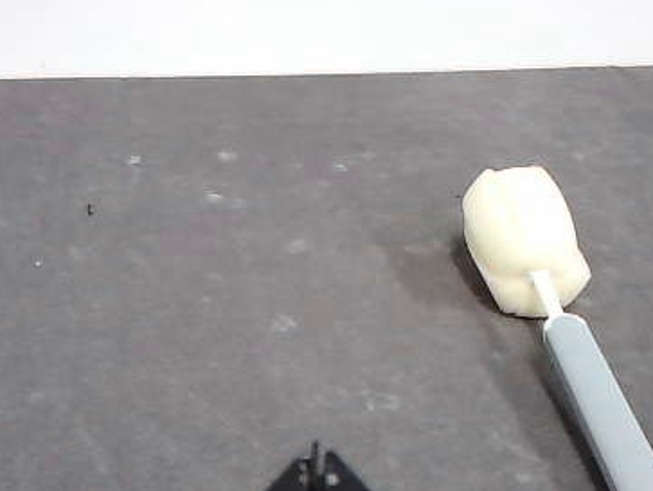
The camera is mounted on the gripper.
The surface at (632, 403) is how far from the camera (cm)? 35
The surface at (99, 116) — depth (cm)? 65
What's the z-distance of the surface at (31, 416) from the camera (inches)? 13
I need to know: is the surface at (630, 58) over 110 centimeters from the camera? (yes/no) No.
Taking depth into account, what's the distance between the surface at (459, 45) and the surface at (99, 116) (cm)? 35
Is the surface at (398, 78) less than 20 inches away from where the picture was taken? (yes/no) No.
